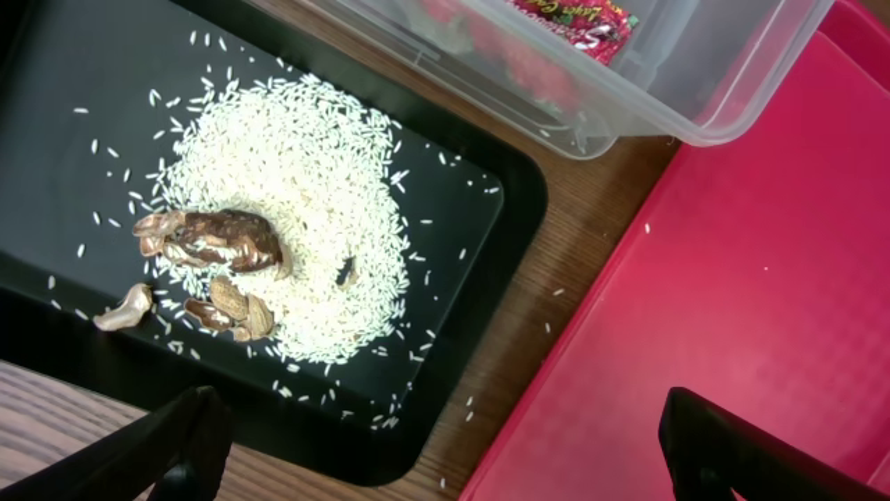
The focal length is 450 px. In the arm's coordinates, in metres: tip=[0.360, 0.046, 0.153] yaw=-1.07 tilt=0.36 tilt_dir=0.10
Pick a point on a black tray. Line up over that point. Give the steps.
Black tray: at (480, 265)
Going straight down, the gripper lands at: (401, 276)
Offset right in the image ~ 0.044 m
Offset up in the image ~ 0.006 m
Image right, in the arm's axes = (cos(yaw), sin(yaw)) = (cos(-1.07), sin(-1.07)) = (0.480, -0.877)
Image up, in the arm's axes = (-sin(yaw), cos(yaw)) = (0.877, 0.480)
Move = offset right * image right + offset up * image up = 0.044 * (0.480, -0.877) + 0.006 * (0.877, 0.480) = (0.026, -0.036) m
Goal = tip + move = (0.360, 0.046) + (0.026, -0.036) = (0.386, 0.010) m
Length of the move = sqrt(0.026**2 + (-0.036)**2) = 0.044 m
Lined up already (within 0.02 m)? 0.044 >= 0.02, so no
